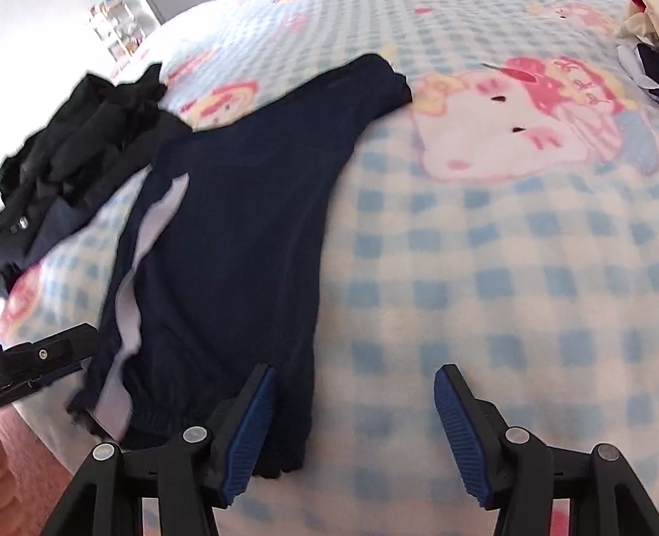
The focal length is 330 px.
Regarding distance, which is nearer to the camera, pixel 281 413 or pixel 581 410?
pixel 581 410

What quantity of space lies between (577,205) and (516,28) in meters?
0.310

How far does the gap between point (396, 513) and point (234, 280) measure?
0.434 feet

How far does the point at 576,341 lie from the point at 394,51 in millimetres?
320

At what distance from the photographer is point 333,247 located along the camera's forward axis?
16.8 centimetres

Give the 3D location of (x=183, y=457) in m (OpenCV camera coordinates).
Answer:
(-0.035, 0.044, 0.063)

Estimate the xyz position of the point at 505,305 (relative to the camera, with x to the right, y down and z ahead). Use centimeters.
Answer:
(7.0, 1.4, 11.7)

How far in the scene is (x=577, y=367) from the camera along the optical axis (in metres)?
0.094

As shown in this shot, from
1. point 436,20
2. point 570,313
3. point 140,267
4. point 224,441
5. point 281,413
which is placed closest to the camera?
point 224,441

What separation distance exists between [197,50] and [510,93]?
28.75 inches

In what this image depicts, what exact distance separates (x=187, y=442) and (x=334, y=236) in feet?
0.408

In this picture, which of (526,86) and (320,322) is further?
(526,86)

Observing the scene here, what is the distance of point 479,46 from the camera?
25.8cm

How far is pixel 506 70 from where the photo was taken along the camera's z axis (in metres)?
0.224

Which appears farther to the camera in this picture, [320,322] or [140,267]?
[140,267]

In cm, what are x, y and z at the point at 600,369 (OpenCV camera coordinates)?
(10.2, 3.7, 8.9)

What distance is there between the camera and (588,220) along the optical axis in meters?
0.118

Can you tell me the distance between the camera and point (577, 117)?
0.557 ft

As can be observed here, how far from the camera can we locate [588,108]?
17.3 centimetres

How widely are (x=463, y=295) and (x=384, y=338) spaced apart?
3.8 cm

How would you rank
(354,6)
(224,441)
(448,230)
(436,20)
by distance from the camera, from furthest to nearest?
(354,6), (436,20), (448,230), (224,441)

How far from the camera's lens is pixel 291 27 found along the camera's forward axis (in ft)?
1.545

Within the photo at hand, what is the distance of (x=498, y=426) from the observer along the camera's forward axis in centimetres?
7.3
